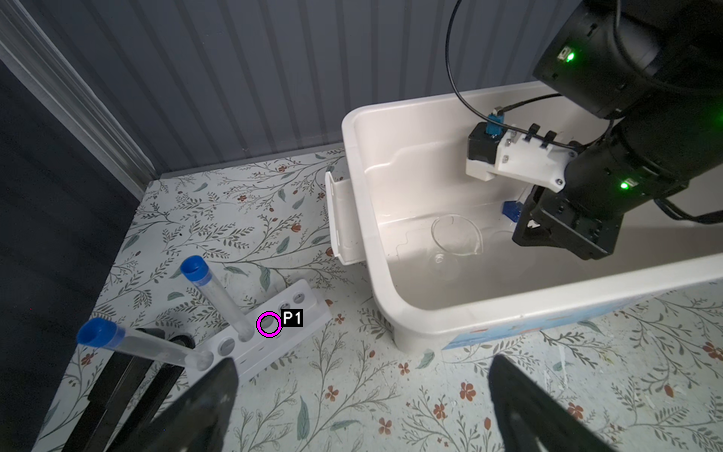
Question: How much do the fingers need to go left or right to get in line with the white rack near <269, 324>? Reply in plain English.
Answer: 102mm to the left to line up with the white rack near <269, 324>.

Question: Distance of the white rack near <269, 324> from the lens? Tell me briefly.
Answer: Approximately 288mm.

